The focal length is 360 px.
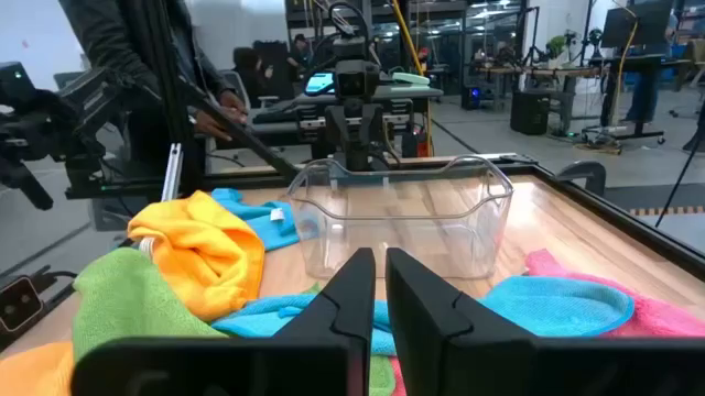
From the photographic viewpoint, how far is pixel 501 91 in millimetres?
5465

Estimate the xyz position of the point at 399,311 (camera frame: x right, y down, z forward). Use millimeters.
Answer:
(13, 29, 92)

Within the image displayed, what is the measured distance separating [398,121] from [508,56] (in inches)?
212.59

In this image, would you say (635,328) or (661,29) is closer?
(635,328)

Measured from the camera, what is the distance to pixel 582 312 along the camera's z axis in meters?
0.311

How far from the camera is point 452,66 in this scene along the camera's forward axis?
5.294 m

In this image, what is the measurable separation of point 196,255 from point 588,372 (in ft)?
1.409

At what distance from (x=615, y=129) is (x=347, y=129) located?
18.180 feet

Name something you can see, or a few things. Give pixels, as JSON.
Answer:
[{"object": "person", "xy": [132, 55]}, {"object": "small clear plastic tray", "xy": [401, 224]}]

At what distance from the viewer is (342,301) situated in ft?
0.230

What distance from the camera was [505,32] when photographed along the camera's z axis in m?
5.031

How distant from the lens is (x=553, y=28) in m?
4.780

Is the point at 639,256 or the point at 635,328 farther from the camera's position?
the point at 639,256

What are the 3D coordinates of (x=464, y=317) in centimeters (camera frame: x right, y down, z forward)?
(2.1, 2.1, 6.4)

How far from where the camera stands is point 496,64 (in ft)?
16.914

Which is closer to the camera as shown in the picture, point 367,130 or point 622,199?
point 367,130

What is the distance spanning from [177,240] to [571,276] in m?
0.436

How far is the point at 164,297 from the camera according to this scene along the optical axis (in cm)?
31.5
